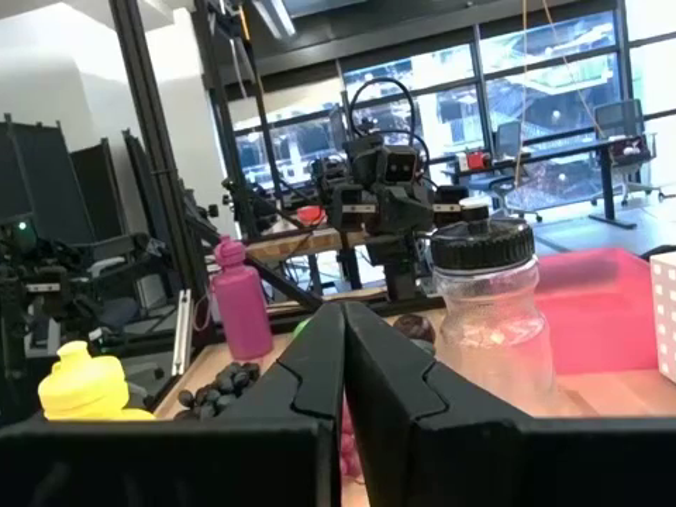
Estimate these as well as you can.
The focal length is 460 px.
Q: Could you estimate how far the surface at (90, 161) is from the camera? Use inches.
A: 129.9 inches
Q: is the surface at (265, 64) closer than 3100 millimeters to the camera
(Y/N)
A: N
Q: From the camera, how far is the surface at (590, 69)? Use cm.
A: 471.8 centimeters
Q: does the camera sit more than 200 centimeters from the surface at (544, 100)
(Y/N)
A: Y
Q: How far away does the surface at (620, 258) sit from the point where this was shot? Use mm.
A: 676 millimeters
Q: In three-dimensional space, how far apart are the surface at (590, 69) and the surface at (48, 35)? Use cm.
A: 487.3 centimeters
